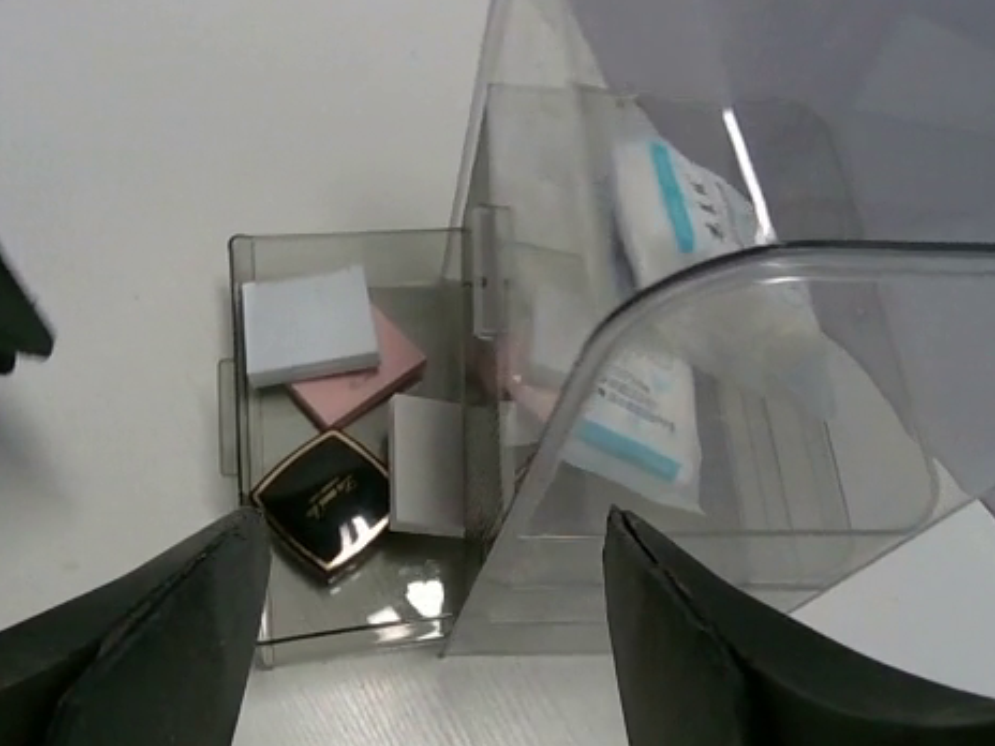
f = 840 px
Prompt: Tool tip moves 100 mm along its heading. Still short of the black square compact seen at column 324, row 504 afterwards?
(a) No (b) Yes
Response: b

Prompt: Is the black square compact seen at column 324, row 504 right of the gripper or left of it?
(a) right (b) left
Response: b

